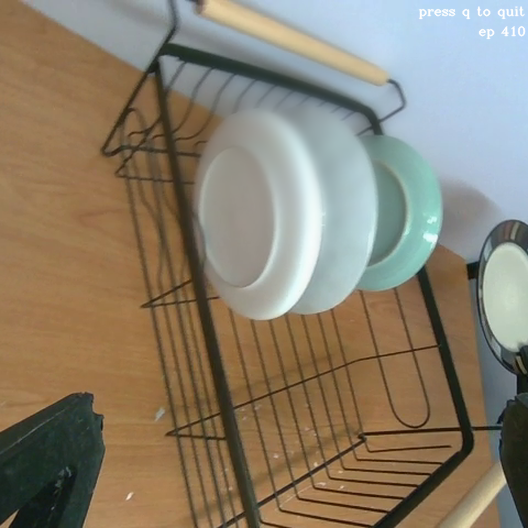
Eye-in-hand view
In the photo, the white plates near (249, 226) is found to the left of the gripper.
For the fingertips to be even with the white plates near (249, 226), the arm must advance thirty centimetres.
